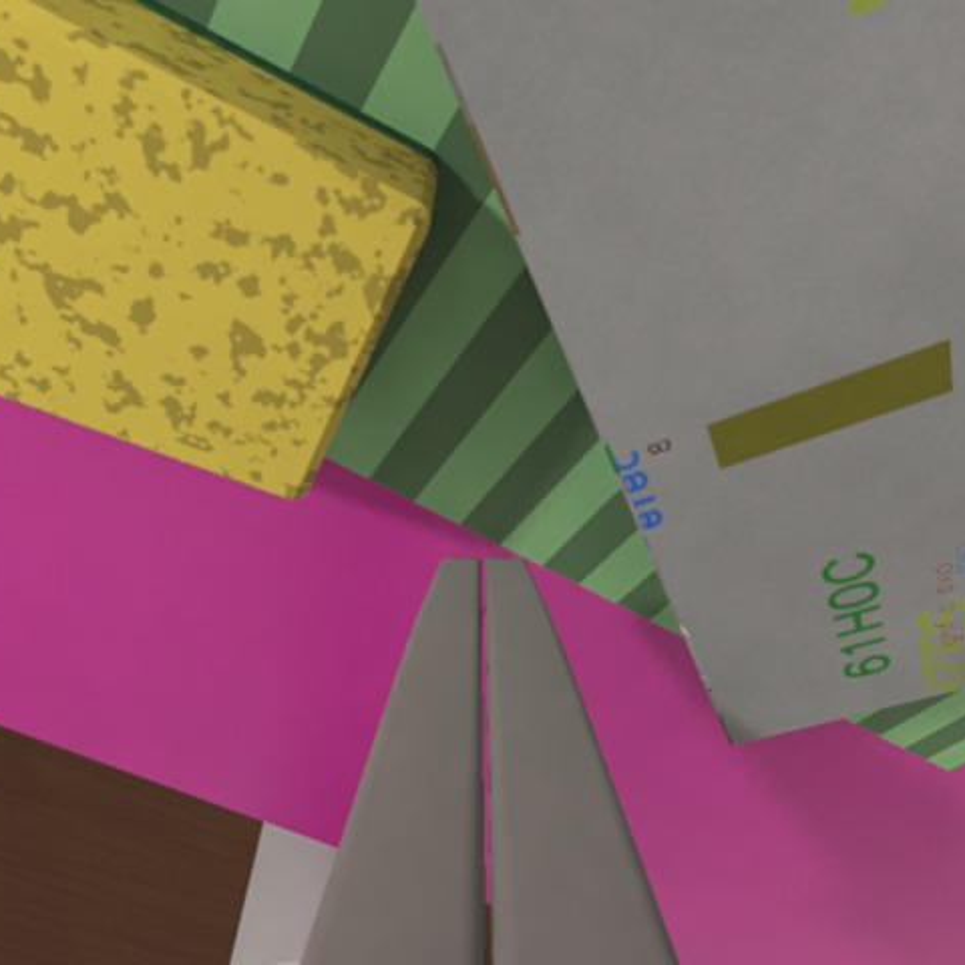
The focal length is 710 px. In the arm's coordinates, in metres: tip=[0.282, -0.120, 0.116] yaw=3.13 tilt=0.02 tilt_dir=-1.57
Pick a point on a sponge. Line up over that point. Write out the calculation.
Sponge: pixel (121, 224)
Spot straight below the gripper: (481, 451)
Gap right in the image ≈ -0.049 m
Gap up in the image ≈ 0.062 m
Image right, in the arm's axes = (cos(yaw), sin(yaw)) = (cos(3.13), sin(3.13)) = (-1.000, 0.012)
Image up, in the arm's axes = (-sin(yaw), cos(yaw)) = (-0.012, -1.000)
Move = gap right · image right + gap up · image up = -0.049 · (-1.000, 0.012) + 0.062 · (-0.012, -1.000) = (0.048, -0.063) m
Target = tip + move = (0.282, -0.120) + (0.048, -0.063) = (0.330, -0.183) m
Length of the move = √(0.048² + (-0.063)²) = 0.079 m
Lined up before the move (within 0.02 m)? 0.079 ≥ 0.02, so no
